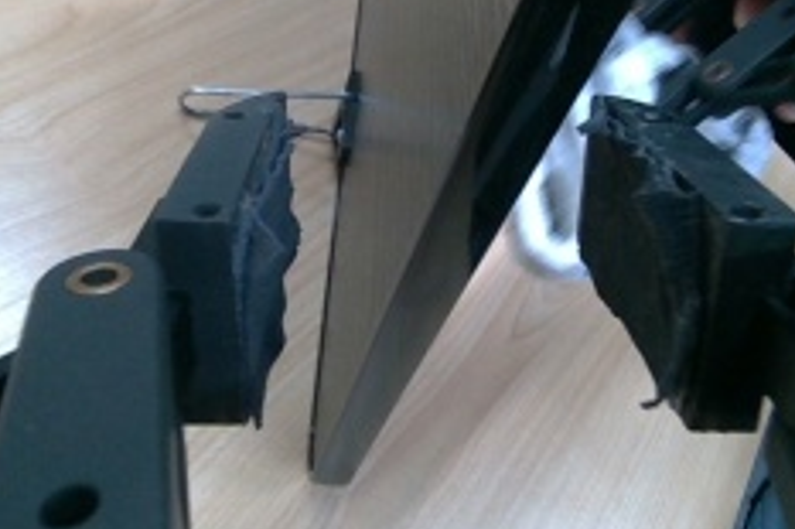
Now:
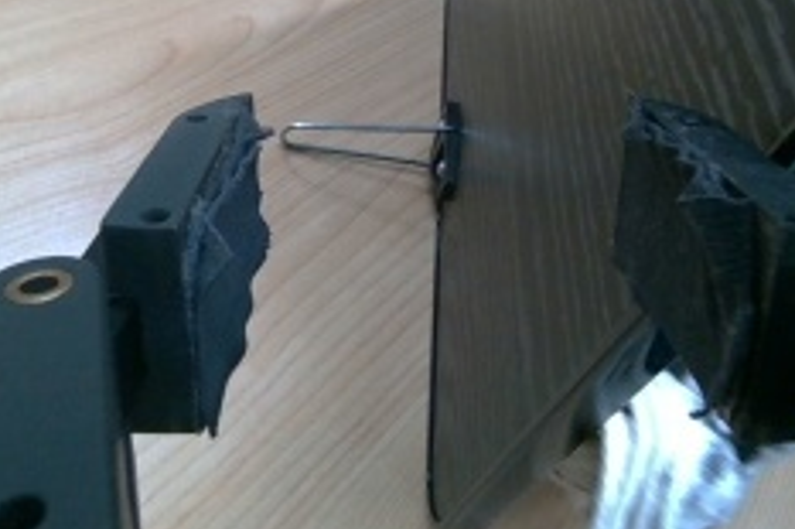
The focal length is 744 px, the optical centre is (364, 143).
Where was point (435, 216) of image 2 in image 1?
[335, 182]
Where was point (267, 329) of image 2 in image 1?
hidden
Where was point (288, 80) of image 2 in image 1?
[194, 46]
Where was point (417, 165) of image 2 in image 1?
[321, 133]
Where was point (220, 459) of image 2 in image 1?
hidden
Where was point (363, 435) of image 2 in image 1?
hidden
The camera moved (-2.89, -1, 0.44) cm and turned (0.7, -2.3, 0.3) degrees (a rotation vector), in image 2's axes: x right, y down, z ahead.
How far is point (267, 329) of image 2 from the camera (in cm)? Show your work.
In image 1: hidden, so can't triangulate
Estimated depth ≈ 25.4 cm
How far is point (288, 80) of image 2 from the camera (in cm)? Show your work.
In image 1: (194, 46)
Lens distortion: small
With the camera's turn undone = (194, 46) rotated by (-0.7, 2.3, -0.3) degrees = (225, 57)
Parallax in x = 225 - 288 = -63 px
Pixels from centre = 225 - 364 = -139 px
Depth = (focal length * move right - pixels from centre * move ahead) / parallax = (744 * (-2.89) - (-139) * 0.44) / (-63) = (-2150.16 - (-61.16)) / (-63) = -2089 / (-63) = 33.2 cm
